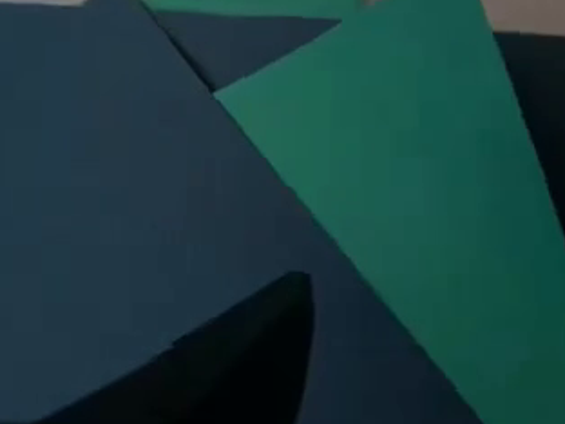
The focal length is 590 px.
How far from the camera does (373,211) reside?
135mm

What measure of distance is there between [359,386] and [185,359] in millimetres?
74

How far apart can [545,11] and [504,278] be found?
0.058 meters

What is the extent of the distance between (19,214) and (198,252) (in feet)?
0.246

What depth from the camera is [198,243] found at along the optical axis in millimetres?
164

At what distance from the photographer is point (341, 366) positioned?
0.458 feet

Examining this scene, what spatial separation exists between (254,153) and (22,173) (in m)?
0.092

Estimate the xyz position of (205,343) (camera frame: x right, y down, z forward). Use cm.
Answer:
(-0.9, 1.6, 7.7)

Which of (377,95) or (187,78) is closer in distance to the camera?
(377,95)

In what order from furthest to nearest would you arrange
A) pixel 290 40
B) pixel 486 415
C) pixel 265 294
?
pixel 290 40 > pixel 486 415 > pixel 265 294

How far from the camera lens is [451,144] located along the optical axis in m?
0.125

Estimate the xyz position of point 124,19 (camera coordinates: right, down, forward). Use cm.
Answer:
(-4.6, -5.7, 18.4)

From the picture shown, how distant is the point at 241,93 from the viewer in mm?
156

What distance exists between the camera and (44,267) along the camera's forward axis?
0.198 m

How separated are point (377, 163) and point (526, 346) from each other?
0.171 ft

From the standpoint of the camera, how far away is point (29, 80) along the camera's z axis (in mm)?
206

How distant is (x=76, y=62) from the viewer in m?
0.193

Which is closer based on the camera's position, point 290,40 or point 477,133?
point 477,133

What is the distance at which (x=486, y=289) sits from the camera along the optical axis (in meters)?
0.120

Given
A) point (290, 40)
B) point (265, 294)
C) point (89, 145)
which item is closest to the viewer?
point (265, 294)

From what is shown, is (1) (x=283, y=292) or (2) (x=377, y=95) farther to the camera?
(2) (x=377, y=95)

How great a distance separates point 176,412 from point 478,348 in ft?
0.264

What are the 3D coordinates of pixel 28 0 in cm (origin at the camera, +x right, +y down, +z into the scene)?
(-8.3, -7.0, 21.1)
